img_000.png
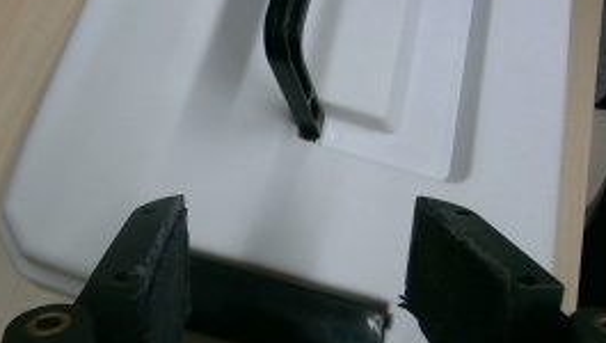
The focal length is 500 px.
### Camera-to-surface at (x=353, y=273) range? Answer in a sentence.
In this image, the depth of the surface at (x=353, y=273) is roughly 0.149 m.

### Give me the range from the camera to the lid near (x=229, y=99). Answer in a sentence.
The camera sees the lid near (x=229, y=99) at a depth of 0.161 m.

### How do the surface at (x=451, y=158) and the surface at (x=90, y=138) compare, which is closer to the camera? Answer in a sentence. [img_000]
Comparing the surface at (x=451, y=158) and the surface at (x=90, y=138), the smaller distance from the camera belongs to the surface at (x=90, y=138).

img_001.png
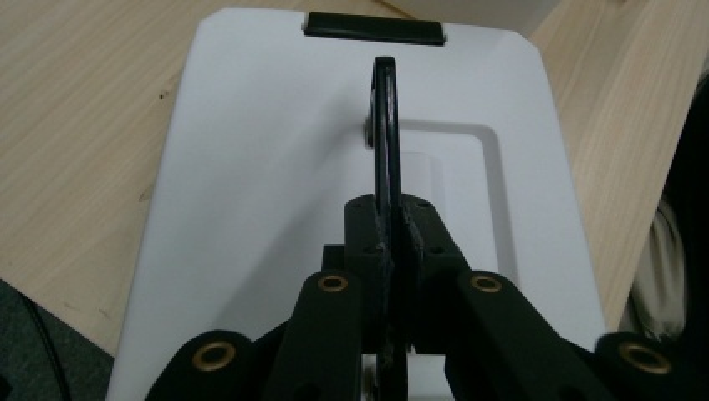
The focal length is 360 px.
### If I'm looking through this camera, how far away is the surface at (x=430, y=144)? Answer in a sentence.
The surface at (x=430, y=144) has a depth from the camera of 0.163 m.

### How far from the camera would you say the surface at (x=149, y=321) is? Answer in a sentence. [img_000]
The camera sees the surface at (x=149, y=321) at a depth of 0.071 m.

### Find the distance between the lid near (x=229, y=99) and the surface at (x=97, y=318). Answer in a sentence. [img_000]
The distance separating the lid near (x=229, y=99) and the surface at (x=97, y=318) is roughly 0.104 m.

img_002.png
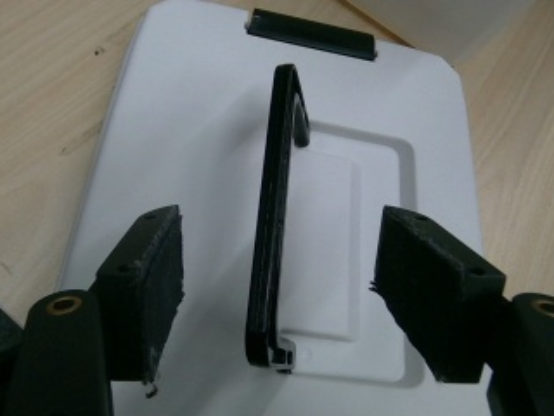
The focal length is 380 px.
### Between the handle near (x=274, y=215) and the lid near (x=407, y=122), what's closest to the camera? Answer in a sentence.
For the handle near (x=274, y=215) versus the lid near (x=407, y=122), closer to the camera is the handle.

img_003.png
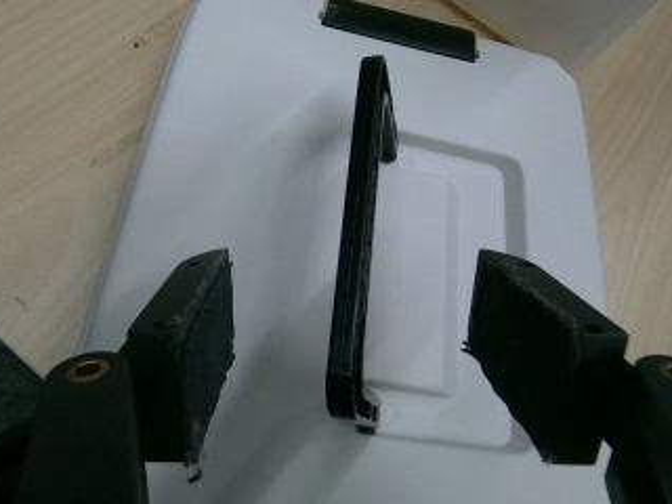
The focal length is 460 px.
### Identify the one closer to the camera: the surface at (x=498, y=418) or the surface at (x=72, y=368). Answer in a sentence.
From the camera's viewpoint, the closer of the surface at (x=498, y=418) and the surface at (x=72, y=368) is the surface at (x=72, y=368).

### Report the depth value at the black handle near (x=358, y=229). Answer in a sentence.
The range from the camera to the black handle near (x=358, y=229) is 0.114 m.

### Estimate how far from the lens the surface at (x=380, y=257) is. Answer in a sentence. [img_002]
Relative to the camera, the surface at (x=380, y=257) sits at a depth of 0.106 m.

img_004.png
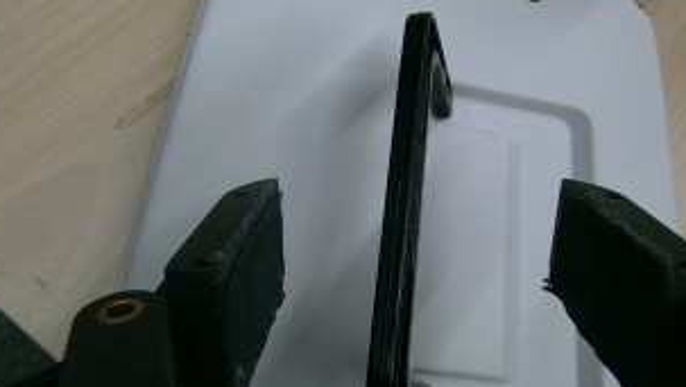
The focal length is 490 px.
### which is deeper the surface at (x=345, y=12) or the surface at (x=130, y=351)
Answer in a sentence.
Of the surface at (x=345, y=12) and the surface at (x=130, y=351), the one sitting further away is the surface at (x=345, y=12).

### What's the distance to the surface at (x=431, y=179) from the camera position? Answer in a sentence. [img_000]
Measured from the camera, the surface at (x=431, y=179) is 0.166 m away.

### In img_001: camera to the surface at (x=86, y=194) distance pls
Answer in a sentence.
The surface at (x=86, y=194) lies at roughly 0.187 m from the camera.

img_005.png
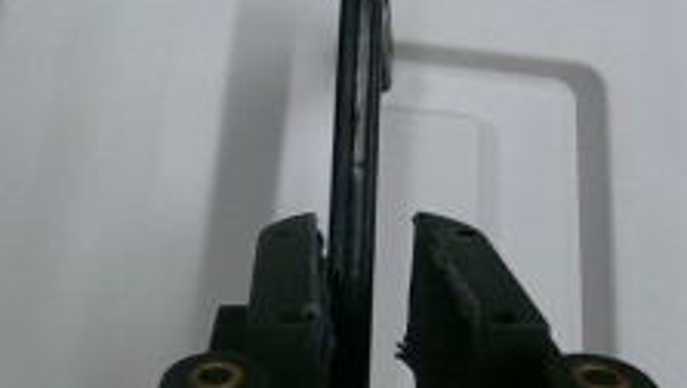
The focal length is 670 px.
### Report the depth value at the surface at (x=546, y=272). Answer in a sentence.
Looking through the camera, the surface at (x=546, y=272) is about 0.149 m away.

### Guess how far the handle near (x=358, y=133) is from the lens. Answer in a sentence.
As far as I can tell, the handle near (x=358, y=133) is 0.096 m from the camera.

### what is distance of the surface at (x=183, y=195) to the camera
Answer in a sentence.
The camera depth at the surface at (x=183, y=195) is 0.124 m.

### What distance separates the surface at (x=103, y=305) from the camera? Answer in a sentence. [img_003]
Along the camera's viewing axis, the surface at (x=103, y=305) is 0.129 m out.

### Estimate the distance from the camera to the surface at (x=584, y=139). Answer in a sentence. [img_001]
The surface at (x=584, y=139) is at a depth of 0.233 m.

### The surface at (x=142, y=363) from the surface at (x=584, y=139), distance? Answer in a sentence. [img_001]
The straight-line distance between the surface at (x=142, y=363) and the surface at (x=584, y=139) is 0.260 m.

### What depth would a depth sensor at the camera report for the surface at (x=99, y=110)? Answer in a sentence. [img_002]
From where the picture was taken, the surface at (x=99, y=110) is about 0.186 m away.

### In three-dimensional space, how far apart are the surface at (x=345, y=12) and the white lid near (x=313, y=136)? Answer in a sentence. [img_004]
From the surface at (x=345, y=12) to the white lid near (x=313, y=136) it is 0.051 m.

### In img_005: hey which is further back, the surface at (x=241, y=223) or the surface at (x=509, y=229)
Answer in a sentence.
Between the surface at (x=241, y=223) and the surface at (x=509, y=229), the one lying at greater depth is the surface at (x=509, y=229).

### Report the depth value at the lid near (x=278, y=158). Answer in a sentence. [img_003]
The lid near (x=278, y=158) is at a depth of 0.168 m.

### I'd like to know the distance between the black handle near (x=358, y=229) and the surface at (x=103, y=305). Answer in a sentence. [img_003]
The black handle near (x=358, y=229) and the surface at (x=103, y=305) sit about 0.077 m from each other.

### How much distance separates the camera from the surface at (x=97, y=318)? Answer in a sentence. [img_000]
In camera coordinates, the surface at (x=97, y=318) has a depth of 0.068 m.

